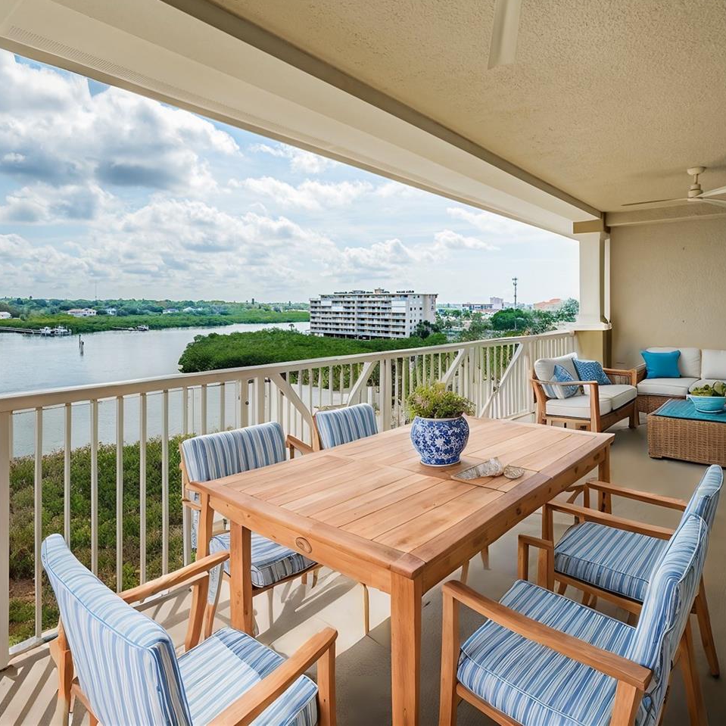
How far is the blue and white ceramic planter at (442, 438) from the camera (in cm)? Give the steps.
Endpoints: (409, 437), (468, 437)
Real span ~ 24.8 cm
Apparent span = 468 - 409 = 59 px
Focal length ~ 520 px
Depth = focal length * real span / apparent span = 520 * 24.8 / 59 = 218.6 cm
